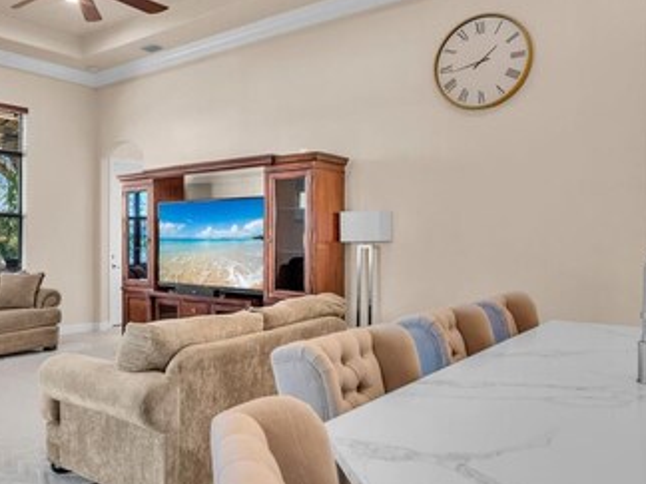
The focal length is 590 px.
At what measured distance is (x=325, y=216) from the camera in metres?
5.21

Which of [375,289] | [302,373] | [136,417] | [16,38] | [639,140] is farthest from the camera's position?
[16,38]

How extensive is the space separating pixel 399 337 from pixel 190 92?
535 cm

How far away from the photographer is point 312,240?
16.7ft

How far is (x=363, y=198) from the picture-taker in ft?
17.6

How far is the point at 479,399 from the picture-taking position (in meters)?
1.50

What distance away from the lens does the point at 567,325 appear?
2.85 meters

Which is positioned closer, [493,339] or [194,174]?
[493,339]

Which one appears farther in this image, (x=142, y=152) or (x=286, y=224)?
(x=142, y=152)

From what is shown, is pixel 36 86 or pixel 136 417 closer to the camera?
pixel 136 417

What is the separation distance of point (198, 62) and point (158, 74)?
26.0 inches

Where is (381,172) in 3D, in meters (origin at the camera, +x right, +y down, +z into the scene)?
(0.47, -0.60, 5.25)

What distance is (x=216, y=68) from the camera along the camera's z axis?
6.36m

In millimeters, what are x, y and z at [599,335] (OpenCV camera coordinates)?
(1093, 381, 2566)

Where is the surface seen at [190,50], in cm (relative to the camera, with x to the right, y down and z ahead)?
(-150, -213, 647)

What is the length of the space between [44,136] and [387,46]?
4.32m

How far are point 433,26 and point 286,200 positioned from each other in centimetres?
187

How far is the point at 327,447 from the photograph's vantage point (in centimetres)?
103

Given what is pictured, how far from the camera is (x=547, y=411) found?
141cm

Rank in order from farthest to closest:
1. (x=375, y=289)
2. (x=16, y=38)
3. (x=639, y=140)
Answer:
(x=16, y=38) → (x=375, y=289) → (x=639, y=140)

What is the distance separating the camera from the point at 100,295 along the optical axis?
751 centimetres

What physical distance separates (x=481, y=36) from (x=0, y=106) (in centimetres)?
523

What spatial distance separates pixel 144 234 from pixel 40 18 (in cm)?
261
